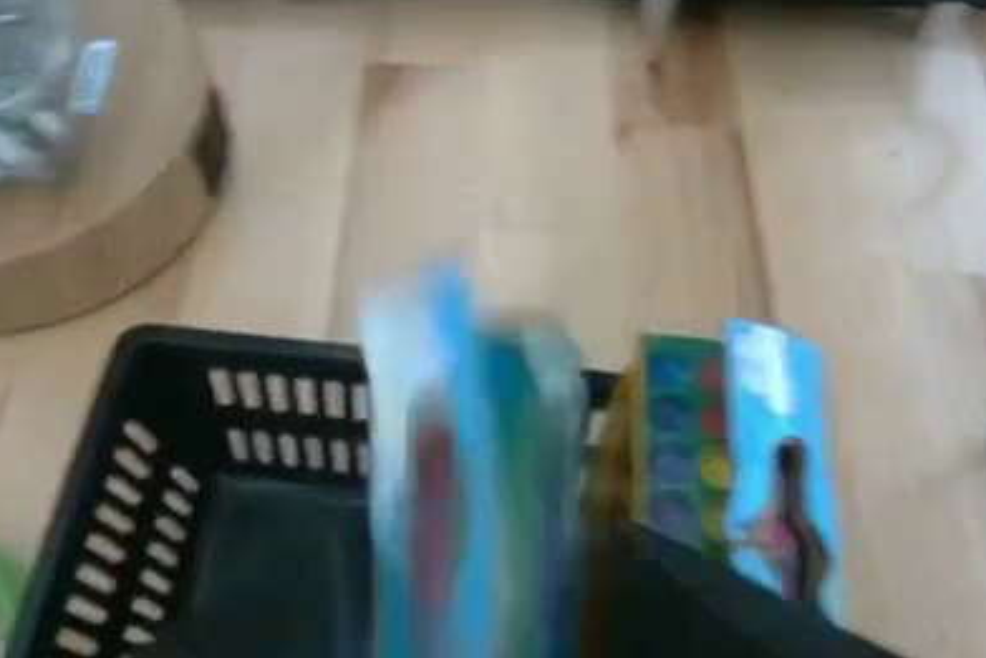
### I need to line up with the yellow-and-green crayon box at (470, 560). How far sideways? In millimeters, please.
3 mm left

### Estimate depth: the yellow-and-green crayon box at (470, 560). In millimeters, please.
104 mm

